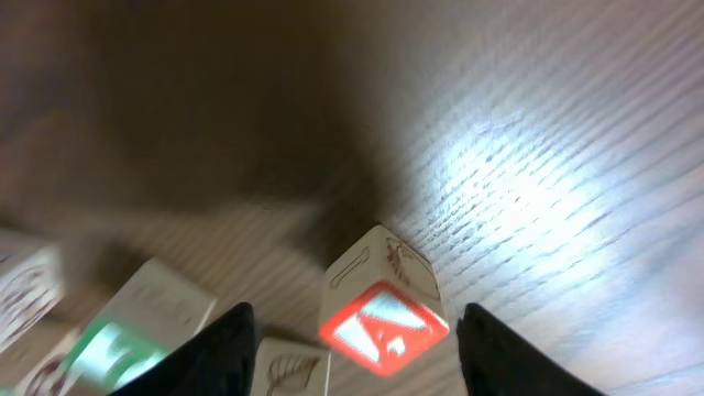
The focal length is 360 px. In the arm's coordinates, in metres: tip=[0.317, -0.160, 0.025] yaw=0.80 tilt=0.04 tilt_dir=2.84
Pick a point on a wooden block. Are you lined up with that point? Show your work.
Wooden block: at (30, 259)
Going straight down, the gripper lands at: (351, 307)
Offset right in the picture ≈ -0.112 m
Offset up in the picture ≈ 0.000 m
Picture right, in the arm's axes = (cos(yaw), sin(yaw)) = (cos(0.80), sin(0.80)) = (0.697, 0.717)
Picture up, in the arm's axes = (-sin(yaw), cos(yaw)) = (-0.717, 0.697)
Move = offset right · picture right + offset up · picture up = -0.112 · (0.697, 0.717) + 0.000 · (-0.717, 0.697) = (-0.078, -0.080) m
Target = tip + move = (0.317, -0.160) + (-0.078, -0.080) = (0.239, -0.240) m
Length of the move = √((-0.078)² + (-0.080)²) = 0.112 m
Lined up (within 0.02 m)? 0.112 ≥ 0.02, so no
